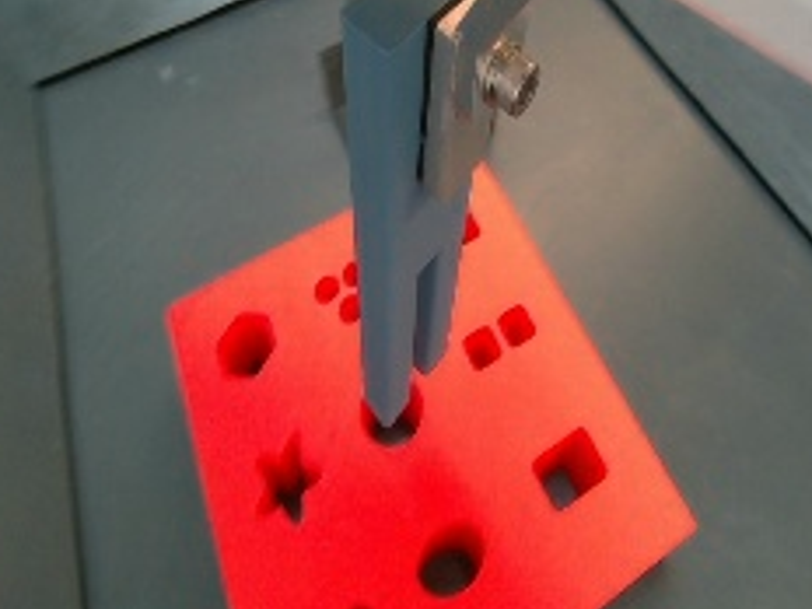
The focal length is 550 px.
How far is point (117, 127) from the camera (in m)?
0.487
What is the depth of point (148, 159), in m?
0.469
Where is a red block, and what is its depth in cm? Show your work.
Position in the image: (519, 491)
Edge pixels: (221, 560), (594, 353)
Size in the image = sqrt((594 - 221)^2 + (560 - 353)^2) = 427 px
Actual size ≈ 22.4 cm
Depth = focal length * actual size / size in the image = 550 * 22.4 / 427 = 28.9 cm
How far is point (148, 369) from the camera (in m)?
0.383
